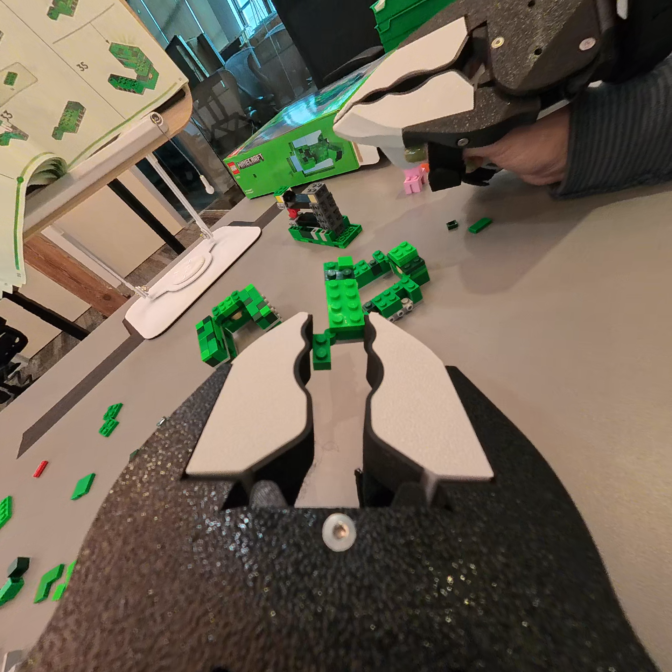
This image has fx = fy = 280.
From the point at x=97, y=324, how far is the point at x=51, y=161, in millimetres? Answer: roughly 3058 mm
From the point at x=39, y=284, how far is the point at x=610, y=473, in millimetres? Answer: roughly 3968 mm
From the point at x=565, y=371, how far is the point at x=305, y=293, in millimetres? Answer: roughly 211 mm
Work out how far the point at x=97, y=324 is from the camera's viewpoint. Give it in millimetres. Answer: roughly 2619 mm
